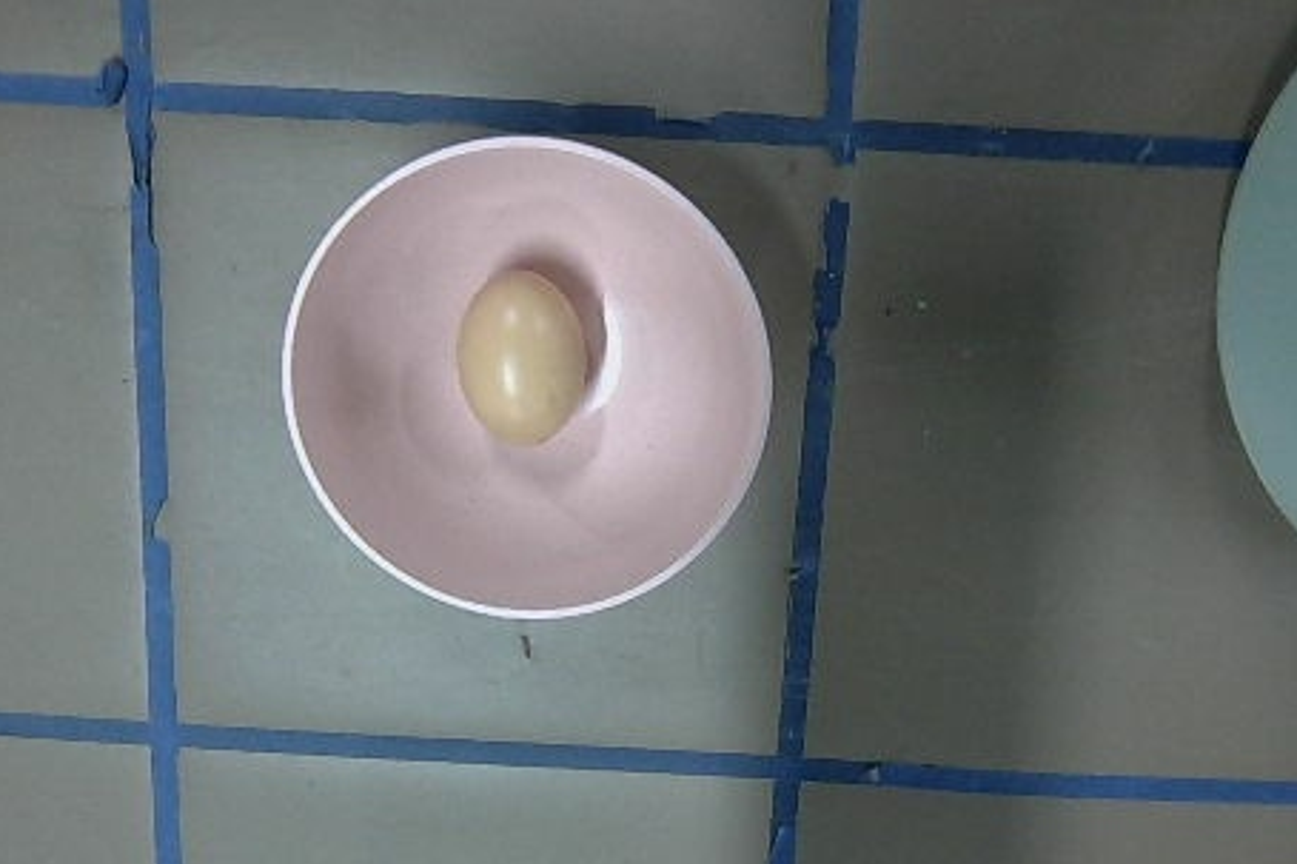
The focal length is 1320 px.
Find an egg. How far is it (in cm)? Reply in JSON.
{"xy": [520, 349], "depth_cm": 43.1}
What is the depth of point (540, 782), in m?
0.508
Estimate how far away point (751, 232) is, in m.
0.458
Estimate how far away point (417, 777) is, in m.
0.508
